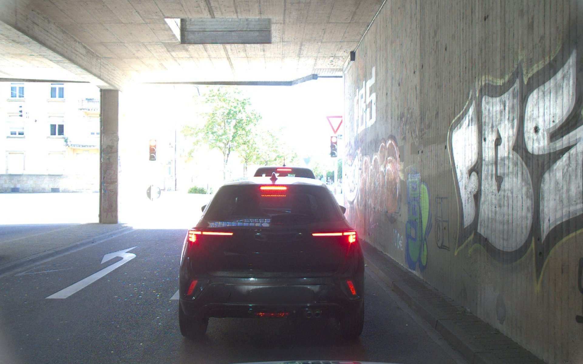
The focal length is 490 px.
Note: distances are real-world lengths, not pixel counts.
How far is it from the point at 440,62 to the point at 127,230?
417 inches

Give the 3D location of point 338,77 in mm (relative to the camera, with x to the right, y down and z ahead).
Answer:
(1449, -3295, 16744)

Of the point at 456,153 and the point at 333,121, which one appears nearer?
the point at 456,153

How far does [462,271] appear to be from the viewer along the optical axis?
19.2ft

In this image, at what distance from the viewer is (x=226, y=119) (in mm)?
54221

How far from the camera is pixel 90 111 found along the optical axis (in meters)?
46.1

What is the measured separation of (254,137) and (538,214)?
53.0 meters

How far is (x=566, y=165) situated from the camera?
3783 mm

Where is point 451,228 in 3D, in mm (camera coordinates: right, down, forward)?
(1992, 602, 6289)

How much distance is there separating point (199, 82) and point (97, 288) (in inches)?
460

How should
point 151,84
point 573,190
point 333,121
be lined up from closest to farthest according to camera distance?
point 573,190, point 151,84, point 333,121

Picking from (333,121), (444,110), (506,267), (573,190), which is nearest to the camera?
(573,190)

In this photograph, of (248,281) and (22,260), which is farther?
(22,260)

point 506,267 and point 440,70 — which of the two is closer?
point 506,267

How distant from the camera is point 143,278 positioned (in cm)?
749

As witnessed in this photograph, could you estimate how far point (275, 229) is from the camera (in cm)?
431

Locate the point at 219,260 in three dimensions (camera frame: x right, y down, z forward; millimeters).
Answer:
(-691, 694, 4381)

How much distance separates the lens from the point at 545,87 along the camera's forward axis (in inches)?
159

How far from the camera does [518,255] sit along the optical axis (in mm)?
4518

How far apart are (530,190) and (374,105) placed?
6954mm

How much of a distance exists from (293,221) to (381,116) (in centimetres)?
638

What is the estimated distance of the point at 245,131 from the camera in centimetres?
5634

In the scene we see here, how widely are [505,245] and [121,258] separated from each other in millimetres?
6978
